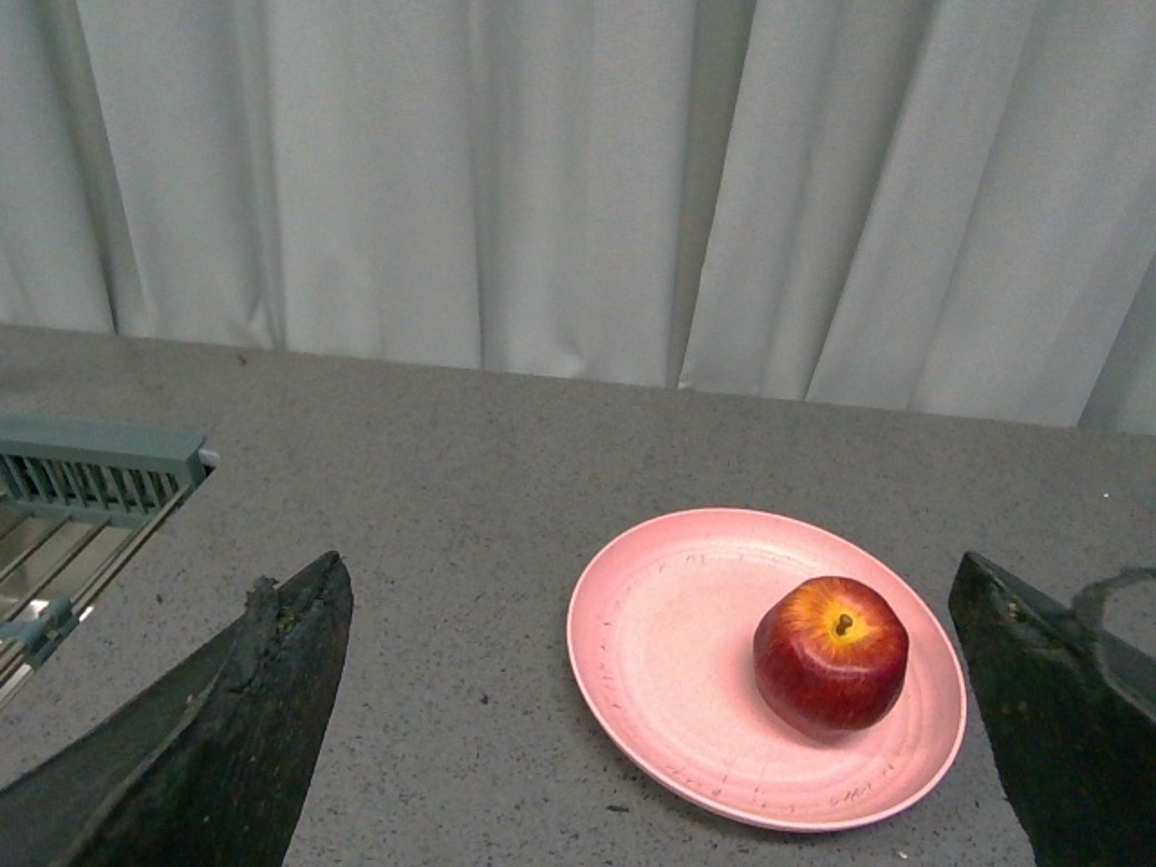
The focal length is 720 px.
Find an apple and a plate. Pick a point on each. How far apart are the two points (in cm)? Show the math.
Apple: pixel (831, 656), depth: about 36.1 cm
Plate: pixel (669, 633), depth: about 45.5 cm
Difference across the image: about 7.1 cm
Depth difference = 45.5 - 36.1 = 9.4 cm
Straight-line distance = sqrt(difference across the image^2 + depth difference^2) = sqrt(7.1^2 + 9.4^2) = 11.8 cm
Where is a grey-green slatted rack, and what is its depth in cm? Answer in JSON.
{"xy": [91, 466], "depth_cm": 61.5}
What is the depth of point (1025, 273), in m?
0.630
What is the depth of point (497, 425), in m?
0.661
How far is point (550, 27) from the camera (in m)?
0.572
